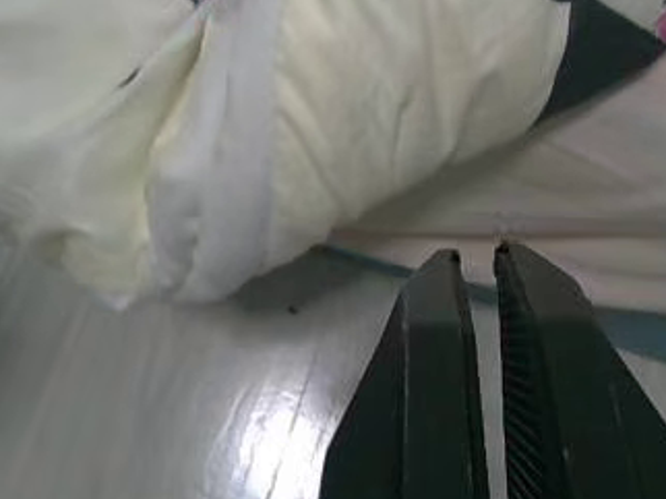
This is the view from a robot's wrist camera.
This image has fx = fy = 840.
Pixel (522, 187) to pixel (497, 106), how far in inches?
4.4 inches.
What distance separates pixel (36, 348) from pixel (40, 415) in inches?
2.1 inches.
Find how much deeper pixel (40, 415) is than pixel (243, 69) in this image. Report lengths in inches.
18.0 inches.
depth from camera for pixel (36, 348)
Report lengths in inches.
28.4 inches.
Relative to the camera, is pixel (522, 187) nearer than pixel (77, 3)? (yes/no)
No.
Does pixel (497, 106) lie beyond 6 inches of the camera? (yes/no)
Yes.
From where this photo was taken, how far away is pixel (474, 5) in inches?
9.9 inches.
